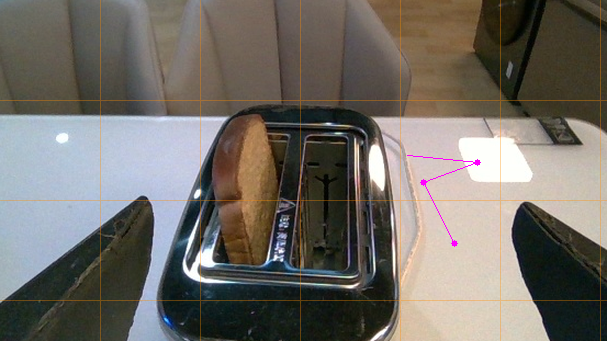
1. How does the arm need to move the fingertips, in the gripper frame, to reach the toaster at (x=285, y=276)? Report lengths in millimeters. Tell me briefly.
15 mm left, 148 mm down and 105 mm forward, gripper frame.
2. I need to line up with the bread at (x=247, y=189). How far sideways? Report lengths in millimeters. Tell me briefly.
Approximately 42 mm left.
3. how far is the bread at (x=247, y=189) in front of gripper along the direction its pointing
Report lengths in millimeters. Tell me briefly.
Roughly 158 mm.
